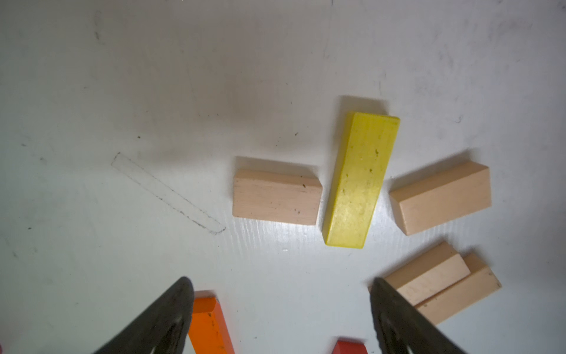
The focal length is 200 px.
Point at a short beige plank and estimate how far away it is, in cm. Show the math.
Pixel: (277, 198)
Opposite edges: (233, 192), (319, 203)
Apparent size = √((319 - 233)² + (203 - 192)²) = 87 px
Actual size ≈ 5.8 cm
Depth = focal length × actual size / apparent size = 200 × 5.8 / 87 = 13.3 cm
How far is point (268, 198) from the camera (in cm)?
13.2
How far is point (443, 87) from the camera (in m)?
0.12
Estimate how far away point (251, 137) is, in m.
0.13
